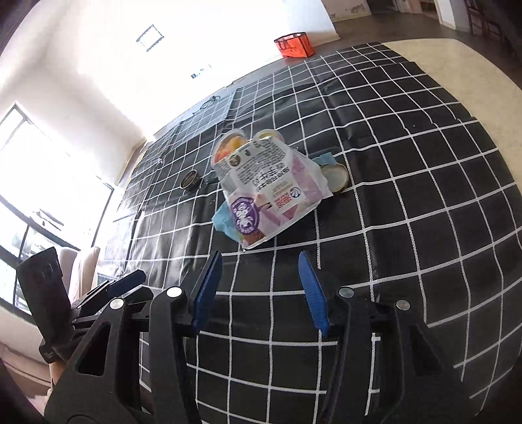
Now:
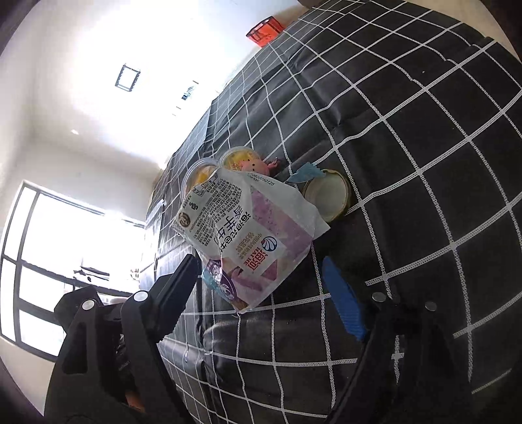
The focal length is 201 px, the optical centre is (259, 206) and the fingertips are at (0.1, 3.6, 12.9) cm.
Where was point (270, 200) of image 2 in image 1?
[303, 165]
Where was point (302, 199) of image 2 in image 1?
[320, 172]
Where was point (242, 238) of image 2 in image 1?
[279, 183]
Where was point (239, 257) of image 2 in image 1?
[273, 195]
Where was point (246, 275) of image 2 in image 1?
[272, 211]
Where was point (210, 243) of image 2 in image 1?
[248, 183]
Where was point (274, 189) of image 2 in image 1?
[306, 160]
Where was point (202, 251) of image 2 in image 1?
[237, 189]
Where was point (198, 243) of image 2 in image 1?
[238, 181]
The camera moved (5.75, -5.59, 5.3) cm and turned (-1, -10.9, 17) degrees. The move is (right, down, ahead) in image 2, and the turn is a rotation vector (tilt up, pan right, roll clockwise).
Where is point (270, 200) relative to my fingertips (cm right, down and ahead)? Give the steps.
Same point in image 1: (303, 165)
Lens distortion: small
With the camera's turn undone = (303, 165) rotated by (1, 10.9, -17) degrees = (329, 141)
Disparity in x = 329 - 270 = 59 px
Pixels from centre = 329 - 259 = 70 px
Depth = (focal length * move right - pixels from centre * move ahead) / disparity = (201 * 5.75 - 70 * 5.3) / 59 = (1155.75 - 371) / 59 = 784.75 / 59 = 13.3 cm
Right of the camera = (x - centre x) * depth / focal length = (270 - 259) * 13.3 / 201 = 0.7 cm
Down from the camera = (y - centre y) * depth / focal length = (200 - 206) * 13.3 / 201 = -0.4 cm
Offset = (right, down, depth) - fingertips = (0.7, -0.4, 13.3) - (0.1, 3.6, 12.9) = (0.6, -4.0, 0.4) cm
Between the fingers? no
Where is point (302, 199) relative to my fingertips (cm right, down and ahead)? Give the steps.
Same point in image 1: (320, 172)
Lens distortion: small
With the camera's turn undone = (320, 172) rotated by (1, 10.9, -17) degrees = (350, 142)
Disparity in y = 142 - 199 = -57 px
Pixels from centre = 142 - 206 = -64 px
Depth = (focal length * move down - pixels from centre * move ahead) / disparity = (201 * (-5.59) - (-64) * 5.3) / (-57) = (-1123.59 - (-339.2)) / (-57) = -784.39 / (-57) = 13.8 cm
Right of the camera = (x - centre x) * depth / focal length = (302 - 259) * 13.8 / 201 = 3.0 cm
Down from the camera = (y - centre y) * depth / focal length = (199 - 206) * 13.8 / 201 = -0.5 cm
Offset = (right, down, depth) - fingertips = (3.0, -0.5, 13.8) - (0.1, 3.6, 12.9) = (2.9, -4.1, 0.9) cm
Between the fingers? no
